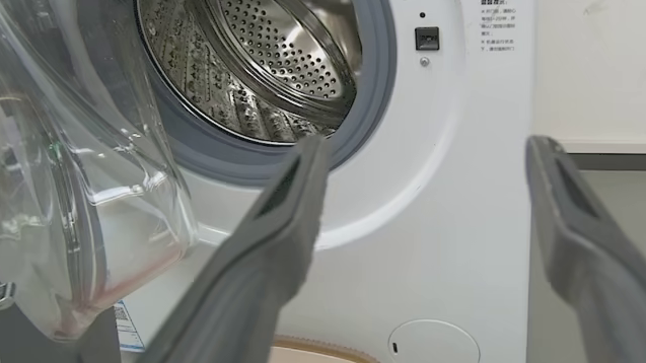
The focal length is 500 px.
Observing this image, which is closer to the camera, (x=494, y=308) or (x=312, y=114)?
(x=494, y=308)

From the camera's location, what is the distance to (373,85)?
1.595ft

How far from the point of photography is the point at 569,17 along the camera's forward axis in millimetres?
902

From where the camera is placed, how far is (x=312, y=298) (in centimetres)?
64.1

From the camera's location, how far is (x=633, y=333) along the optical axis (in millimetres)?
67

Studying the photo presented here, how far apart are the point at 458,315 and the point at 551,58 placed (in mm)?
624

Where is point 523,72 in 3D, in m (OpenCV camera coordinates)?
(0.175, -0.096, 0.413)

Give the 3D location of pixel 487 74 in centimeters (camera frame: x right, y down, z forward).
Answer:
(14.5, -9.6, 42.6)

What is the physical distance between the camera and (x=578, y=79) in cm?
95.7

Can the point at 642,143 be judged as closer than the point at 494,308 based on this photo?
No

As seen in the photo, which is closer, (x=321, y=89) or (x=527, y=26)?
(x=527, y=26)

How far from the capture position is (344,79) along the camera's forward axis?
0.895 m

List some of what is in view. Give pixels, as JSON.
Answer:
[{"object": "clear domed glass bowl", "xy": [34, 118]}]

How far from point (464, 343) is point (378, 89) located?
1.109 ft

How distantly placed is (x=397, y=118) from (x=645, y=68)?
0.719m

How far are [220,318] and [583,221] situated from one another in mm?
61

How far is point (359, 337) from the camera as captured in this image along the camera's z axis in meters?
0.662

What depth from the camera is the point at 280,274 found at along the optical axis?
0.090 metres
